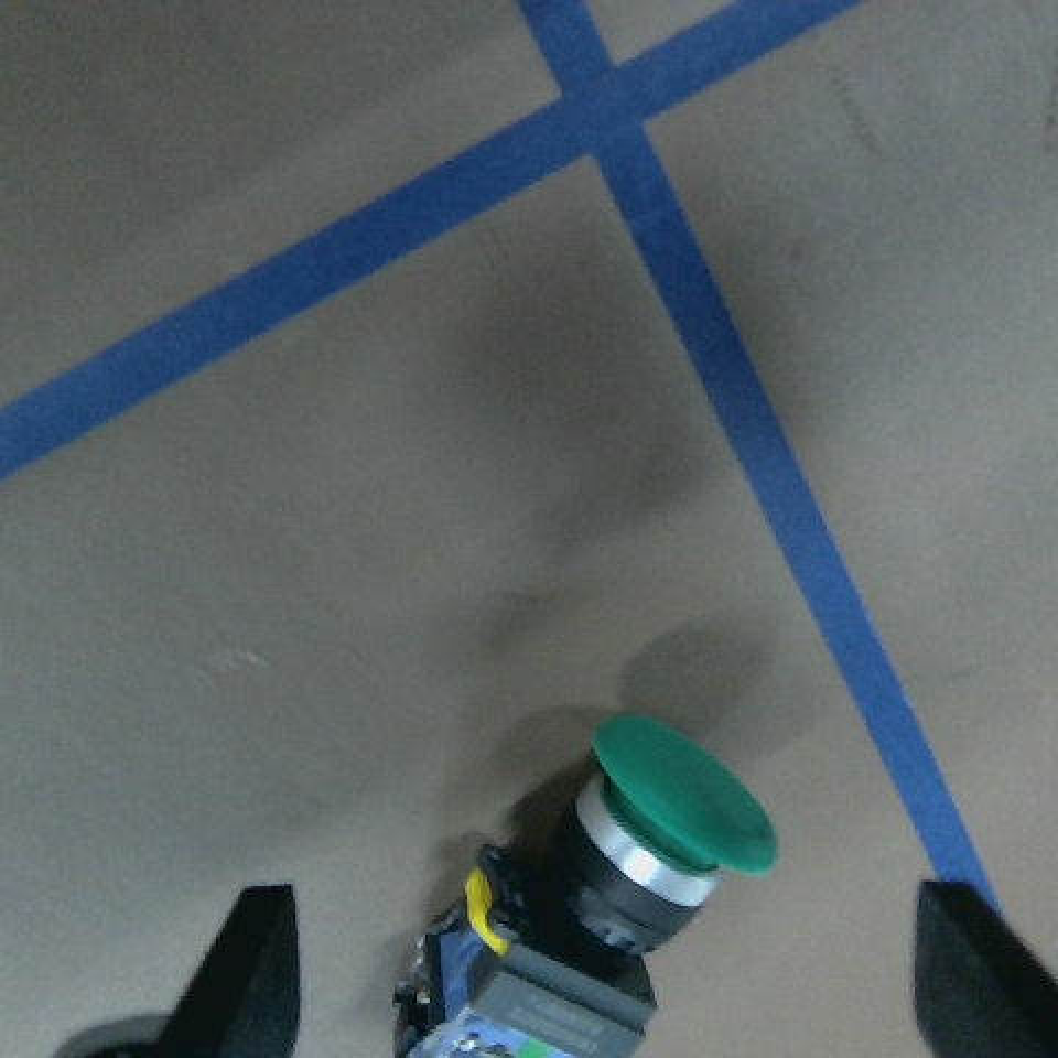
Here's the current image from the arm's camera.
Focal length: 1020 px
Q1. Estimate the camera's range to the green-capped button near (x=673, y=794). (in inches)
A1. About 6.7 inches.

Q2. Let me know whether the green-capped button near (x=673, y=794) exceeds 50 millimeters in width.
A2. Nope

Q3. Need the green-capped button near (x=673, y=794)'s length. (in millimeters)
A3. Best guess, 37 millimeters.

